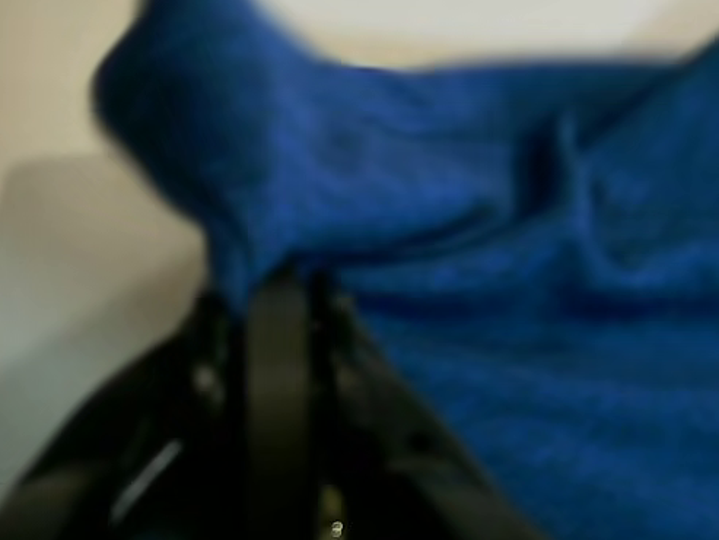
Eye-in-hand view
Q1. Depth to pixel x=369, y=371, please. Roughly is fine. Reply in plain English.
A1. The camera is 10 cm from pixel x=369, y=371.

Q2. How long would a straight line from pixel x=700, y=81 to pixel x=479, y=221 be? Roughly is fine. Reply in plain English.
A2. Just about 6 cm.

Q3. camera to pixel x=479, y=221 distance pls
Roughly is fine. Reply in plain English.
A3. It's roughly 17 cm from the lens.

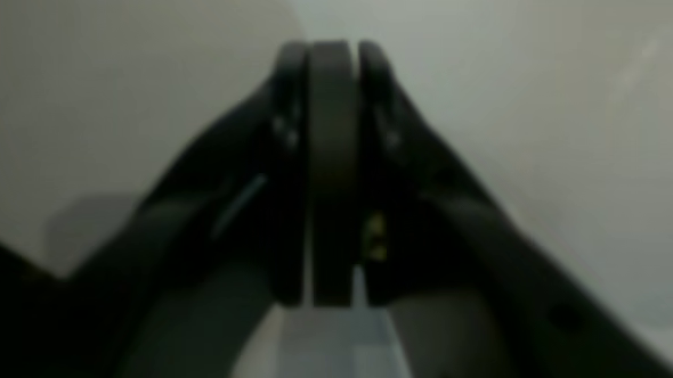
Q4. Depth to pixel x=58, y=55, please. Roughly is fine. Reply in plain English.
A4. The camera is 15 cm from pixel x=58, y=55.

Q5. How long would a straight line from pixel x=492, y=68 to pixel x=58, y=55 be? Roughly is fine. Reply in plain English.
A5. Just about 10 cm.

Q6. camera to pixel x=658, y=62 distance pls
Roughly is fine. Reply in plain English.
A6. It's roughly 11 cm from the lens.

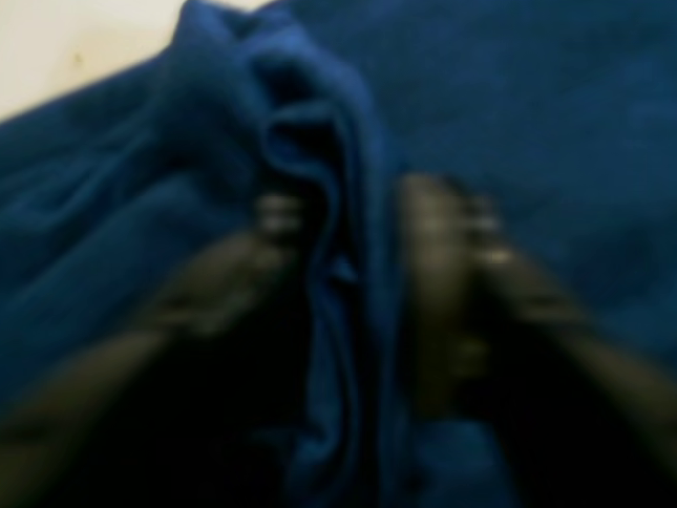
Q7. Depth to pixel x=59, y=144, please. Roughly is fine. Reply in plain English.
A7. The camera is 13 cm from pixel x=59, y=144.

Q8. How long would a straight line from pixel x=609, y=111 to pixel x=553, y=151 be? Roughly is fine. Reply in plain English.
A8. Just about 2 cm.

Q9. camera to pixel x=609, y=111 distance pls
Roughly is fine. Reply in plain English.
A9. It's roughly 14 cm from the lens.

